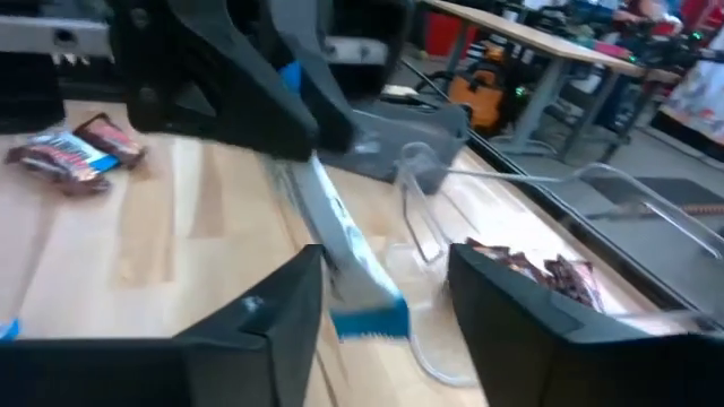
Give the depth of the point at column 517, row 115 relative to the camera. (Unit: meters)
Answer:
Roughly 3.06 m
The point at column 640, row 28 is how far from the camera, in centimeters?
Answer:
Roughly 300 cm
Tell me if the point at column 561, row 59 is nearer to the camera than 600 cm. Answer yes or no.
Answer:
Yes
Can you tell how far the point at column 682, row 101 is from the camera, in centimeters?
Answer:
Roughly 388 cm
